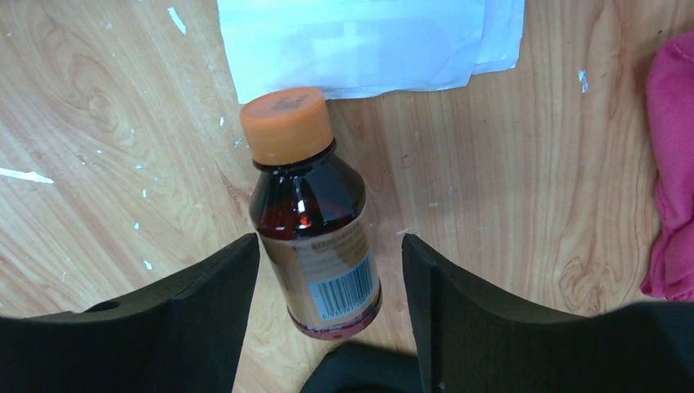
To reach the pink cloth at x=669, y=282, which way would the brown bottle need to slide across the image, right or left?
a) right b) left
a) right
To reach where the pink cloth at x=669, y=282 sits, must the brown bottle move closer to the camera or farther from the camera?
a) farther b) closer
a) farther
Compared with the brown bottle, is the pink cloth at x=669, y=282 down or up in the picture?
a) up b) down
b) down
